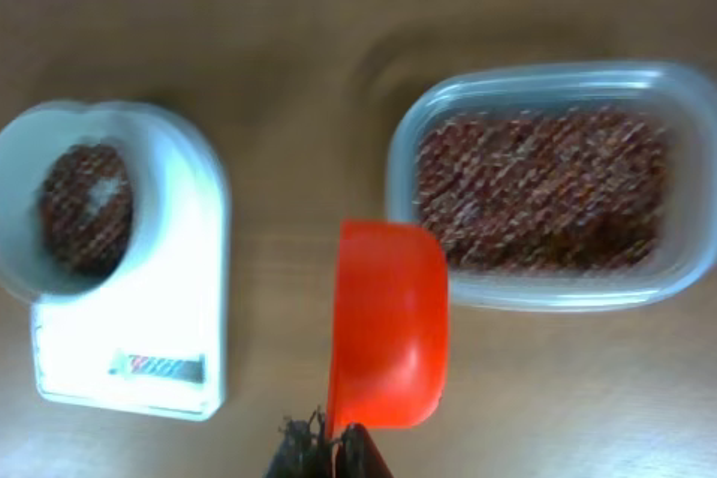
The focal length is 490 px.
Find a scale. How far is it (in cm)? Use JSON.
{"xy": [127, 336], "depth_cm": 36.0}
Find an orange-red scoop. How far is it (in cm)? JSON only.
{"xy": [388, 372], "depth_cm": 10.3}
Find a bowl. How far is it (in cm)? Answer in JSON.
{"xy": [657, 89], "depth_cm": 23.4}
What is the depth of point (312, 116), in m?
0.348
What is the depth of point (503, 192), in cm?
27.7
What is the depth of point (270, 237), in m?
0.357
